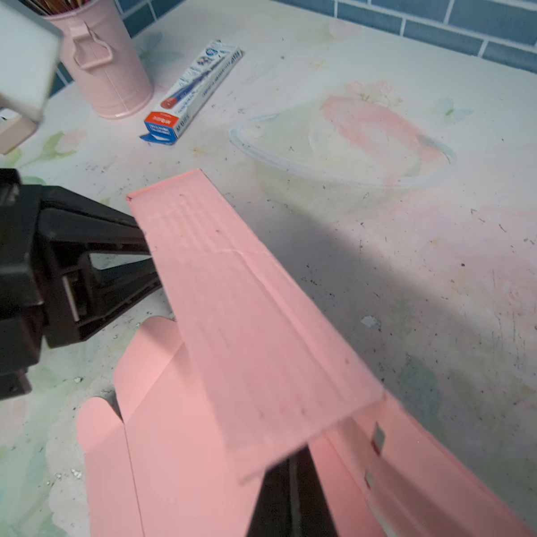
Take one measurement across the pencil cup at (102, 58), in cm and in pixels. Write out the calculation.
True size ≈ 8.5 cm
Opposite edges: (71, 73), (133, 44)
Apparent size = √((133 - 71)² + (73 - 44)²) = 68 px
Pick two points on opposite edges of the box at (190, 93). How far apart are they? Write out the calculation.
True size ≈ 5.1 cm
Opposite edges: (176, 82), (203, 103)
Apparent size = √((203 - 176)² + (103 - 82)²) = 34 px
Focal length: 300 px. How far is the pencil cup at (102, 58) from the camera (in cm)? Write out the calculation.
Distance from the camera = focal length × true size / apparent size = 300 × 8.5 / 68 = 37.5 cm
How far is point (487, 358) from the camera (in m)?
0.252
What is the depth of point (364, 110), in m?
0.396
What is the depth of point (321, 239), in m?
0.315
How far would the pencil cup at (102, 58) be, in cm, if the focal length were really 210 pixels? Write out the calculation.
Distance from the camera = focal length × true size / apparent size = 210 × 8.5 / 68 = 26.2 cm
